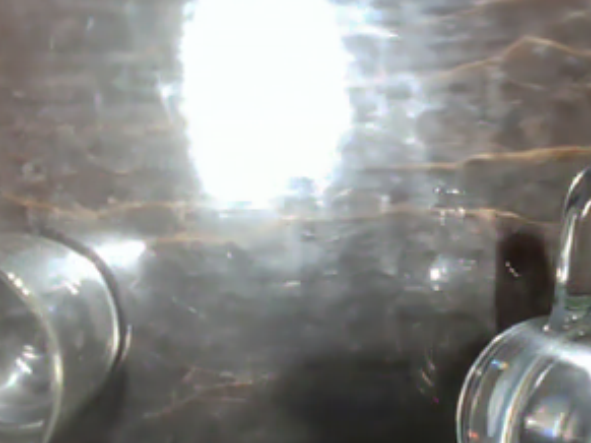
In this picture, how far from the camera is the spot at pixel (x=277, y=399) in centimetres? No need to be exact. Spell it out.
thirty-nine centimetres
Range to the spot at pixel (x=336, y=185) in centimetres? No need to be exact. Spell it out.
thirty-nine centimetres
i need the depth for the spot at pixel (x=88, y=131)
Answer in centimetres. No need to be exact. Spell it out.
thirty-nine centimetres
Compute the depth of the spot at pixel (x=49, y=116) in camera coordinates. Answer in centimetres. No need to be exact. Spell it out.
thirty-nine centimetres
The spot at pixel (x=277, y=399) and the spot at pixel (x=336, y=185): distance in centimetres? No need to be exact. Spell it out.
nine centimetres
If I'm looking through this camera, how far away is the spot at pixel (x=386, y=248) in centimetres? No need to be exact. Spell it out.
thirty-nine centimetres
